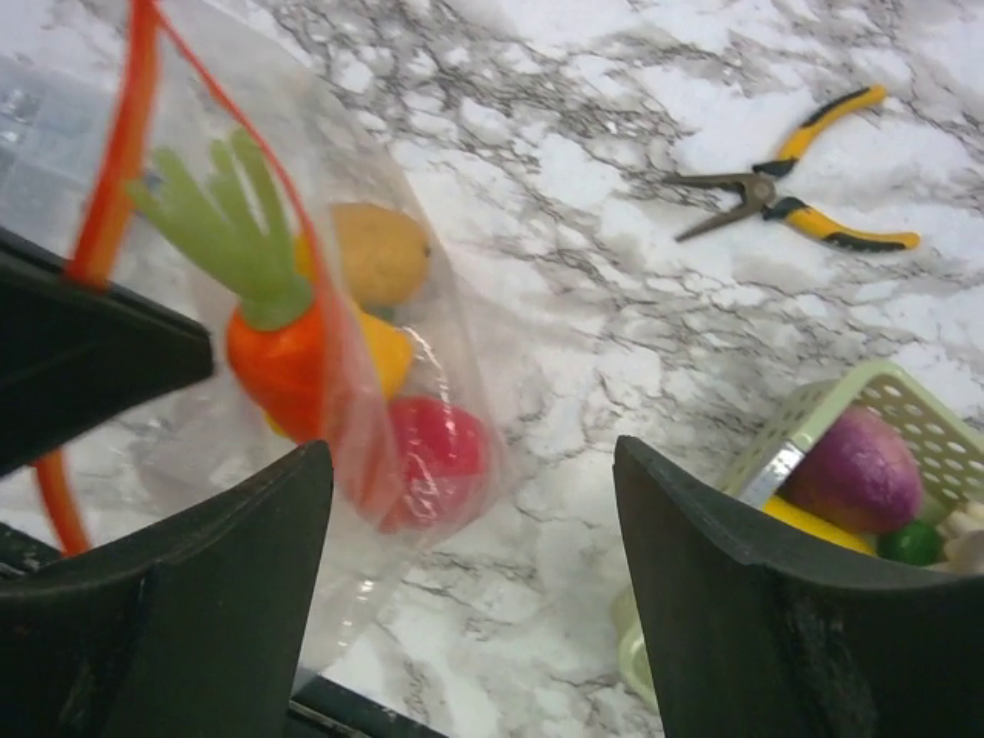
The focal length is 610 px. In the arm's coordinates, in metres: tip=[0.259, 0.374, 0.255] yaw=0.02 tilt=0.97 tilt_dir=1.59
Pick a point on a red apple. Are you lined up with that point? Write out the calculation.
Red apple: pixel (440, 454)
Spot straight below the gripper: (487, 442)
Error right in the image ~ -0.024 m
Error up in the image ~ -0.006 m
Image right, in the arm's axes = (cos(yaw), sin(yaw)) = (cos(0.02), sin(0.02)) = (1.000, 0.020)
Image up, in the arm's axes = (-sin(yaw), cos(yaw)) = (-0.020, 1.000)
Move = error right * image right + error up * image up = -0.024 * (1.000, 0.020) + (-0.006) * (-0.020, 1.000) = (-0.024, -0.006) m
New position = tip + move = (0.259, 0.374) + (-0.024, -0.006) = (0.235, 0.368) m
Length of the move = sqrt((-0.024)**2 + (-0.006)**2) = 0.025 m
Lined up (within 0.02 m)? 0.025 >= 0.02, so no
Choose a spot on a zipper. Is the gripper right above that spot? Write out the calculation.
Zipper: pixel (116, 169)
Spot straight below the gripper: (487, 442)
Error right in the image ~ -0.092 m
Error up in the image ~ 0.073 m
Image right, in the arm's axes = (cos(yaw), sin(yaw)) = (cos(0.02), sin(0.02)) = (1.000, 0.020)
Image up, in the arm's axes = (-sin(yaw), cos(yaw)) = (-0.020, 1.000)
Move = error right * image right + error up * image up = -0.092 * (1.000, 0.020) + 0.073 * (-0.020, 1.000) = (-0.093, 0.071) m
New position = tip + move = (0.259, 0.374) + (-0.093, 0.071) = (0.166, 0.445) m
Length of the move = sqrt((-0.093)**2 + 0.071**2) = 0.117 m
Lined up (within 0.02 m)? 0.117 >= 0.02, so no
